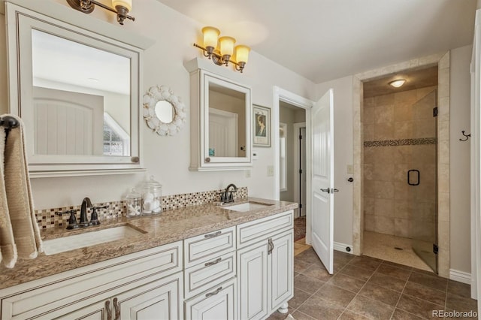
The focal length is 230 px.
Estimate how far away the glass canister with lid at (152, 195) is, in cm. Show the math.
Edge pixels: (151, 176), (151, 214)
True span ≈ 25.7 cm
Apparent span = 214 − 176 = 38 px
Distance from the camera = focal length × true span / apparent span = 230 × 25.7 / 38 = 155.6 cm
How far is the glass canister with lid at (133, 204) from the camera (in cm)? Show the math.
Edge pixels: (133, 188), (133, 216)
True span ≈ 18.2 cm
Apparent span = 216 − 188 = 28 px
Distance from the camera = focal length × true span / apparent span = 230 × 18.2 / 28 = 149.5 cm
